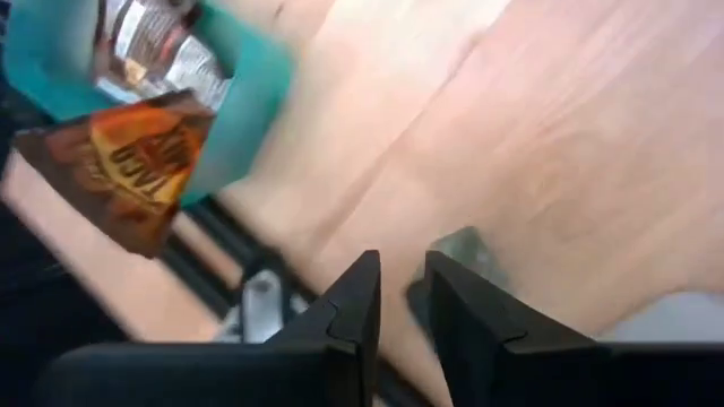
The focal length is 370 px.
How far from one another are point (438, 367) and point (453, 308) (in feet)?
0.686

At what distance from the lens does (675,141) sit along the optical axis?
19.0cm

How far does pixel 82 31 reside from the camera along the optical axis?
0.274 meters

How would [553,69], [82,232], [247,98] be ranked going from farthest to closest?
[82,232]
[247,98]
[553,69]

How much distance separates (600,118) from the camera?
19.9 centimetres

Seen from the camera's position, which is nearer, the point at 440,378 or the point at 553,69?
the point at 553,69

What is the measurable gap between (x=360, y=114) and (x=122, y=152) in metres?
0.141

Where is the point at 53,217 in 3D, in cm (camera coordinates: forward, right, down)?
(37.7, -32.3, 1.1)

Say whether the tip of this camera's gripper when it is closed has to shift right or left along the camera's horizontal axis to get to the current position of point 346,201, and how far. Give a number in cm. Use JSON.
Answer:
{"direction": "left", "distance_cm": 2.3}

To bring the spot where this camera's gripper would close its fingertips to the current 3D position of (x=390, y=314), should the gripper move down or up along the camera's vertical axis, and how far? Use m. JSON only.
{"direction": "down", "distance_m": 0.059}

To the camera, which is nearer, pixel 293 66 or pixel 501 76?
pixel 501 76

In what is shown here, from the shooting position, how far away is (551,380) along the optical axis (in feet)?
0.144

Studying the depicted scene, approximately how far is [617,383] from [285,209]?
260 mm

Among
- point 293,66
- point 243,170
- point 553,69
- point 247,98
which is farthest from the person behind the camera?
point 243,170

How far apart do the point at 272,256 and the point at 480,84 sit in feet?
0.620

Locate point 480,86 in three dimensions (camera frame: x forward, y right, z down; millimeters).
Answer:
(217, 69, -72)

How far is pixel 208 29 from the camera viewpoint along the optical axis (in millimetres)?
260

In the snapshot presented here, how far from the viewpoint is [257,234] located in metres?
0.292

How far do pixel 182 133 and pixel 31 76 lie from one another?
145 mm

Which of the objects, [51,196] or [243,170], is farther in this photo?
[51,196]

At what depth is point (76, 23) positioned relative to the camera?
0.271 meters

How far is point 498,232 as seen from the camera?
229mm

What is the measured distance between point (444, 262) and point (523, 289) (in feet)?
0.533

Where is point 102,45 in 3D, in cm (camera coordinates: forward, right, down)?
(27.3, -19.8, -12.1)

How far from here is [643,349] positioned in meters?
0.034

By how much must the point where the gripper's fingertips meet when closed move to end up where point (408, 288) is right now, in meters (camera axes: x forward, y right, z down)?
(0.147, 0.021, 0.038)

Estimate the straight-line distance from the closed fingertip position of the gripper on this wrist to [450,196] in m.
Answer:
0.136
